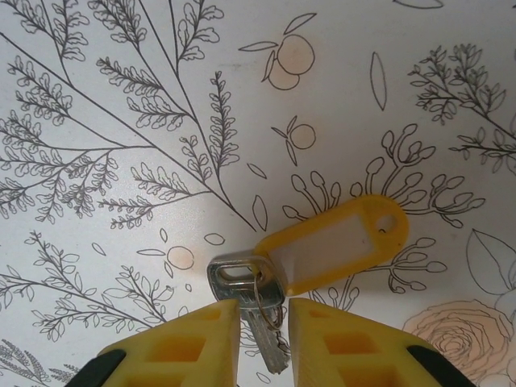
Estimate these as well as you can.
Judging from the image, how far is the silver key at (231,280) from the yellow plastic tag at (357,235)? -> ~4.3 cm
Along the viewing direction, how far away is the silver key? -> ~10.3 cm
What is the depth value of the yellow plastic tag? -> ~9.3 cm
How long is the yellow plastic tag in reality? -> ~4.1 cm
